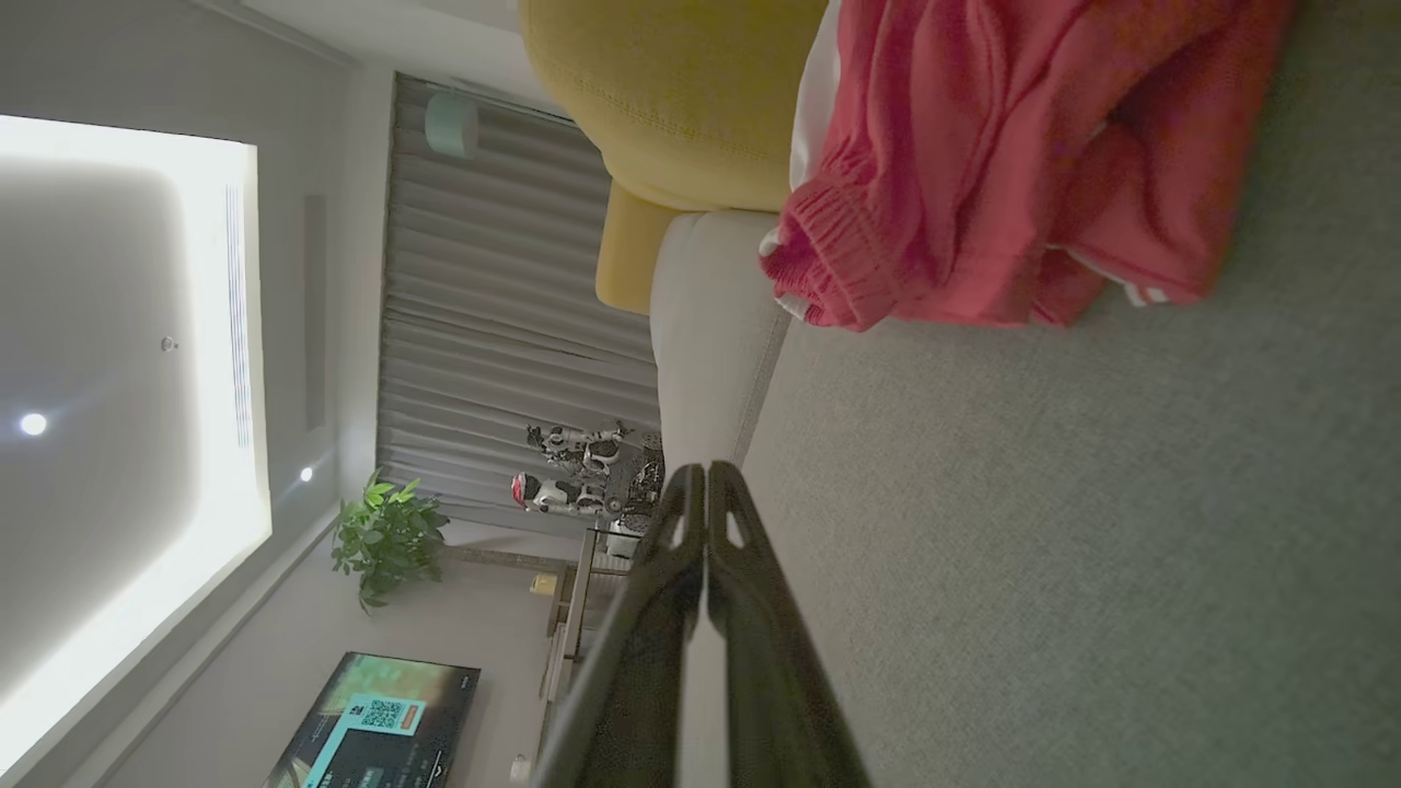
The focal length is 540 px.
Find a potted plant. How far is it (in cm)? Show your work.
Position in the image: (391, 523)
Edges: (365, 487), (408, 581)
Size in pixels = √((408 - 365)² + (581 - 487)²) = 103 px
Actual size ≈ 69.4 cm
Depth = focal length · actual size / size in pixels = 540 · 69.4 / 103 = 363.8 cm
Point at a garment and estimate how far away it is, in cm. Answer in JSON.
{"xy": [1029, 173], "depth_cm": 12.9}
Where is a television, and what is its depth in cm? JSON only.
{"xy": [381, 726], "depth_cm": 254.3}
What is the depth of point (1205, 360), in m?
0.127
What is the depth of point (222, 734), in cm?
239.4
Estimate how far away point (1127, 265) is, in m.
0.124
